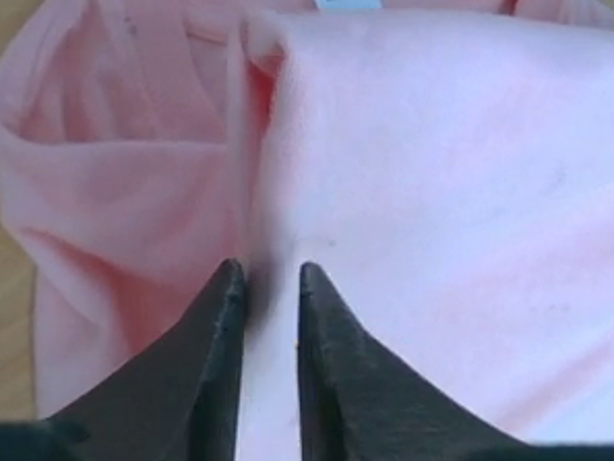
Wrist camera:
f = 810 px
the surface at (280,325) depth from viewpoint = 15.8 cm
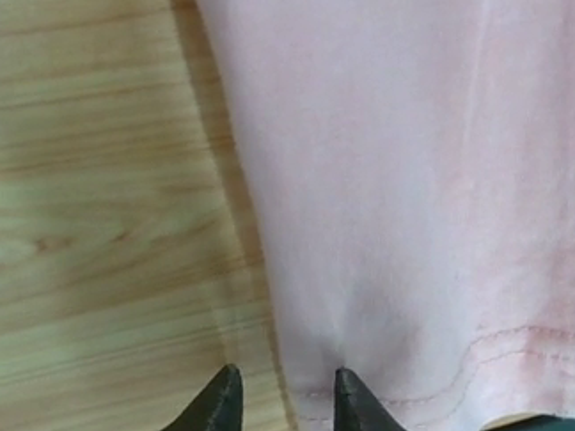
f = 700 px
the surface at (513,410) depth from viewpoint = 16.5 cm
